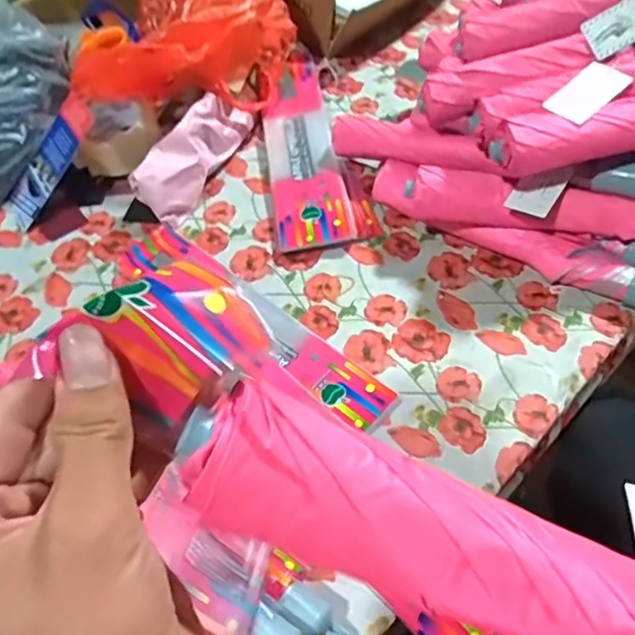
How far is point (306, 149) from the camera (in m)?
0.711
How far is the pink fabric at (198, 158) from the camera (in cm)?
71.1
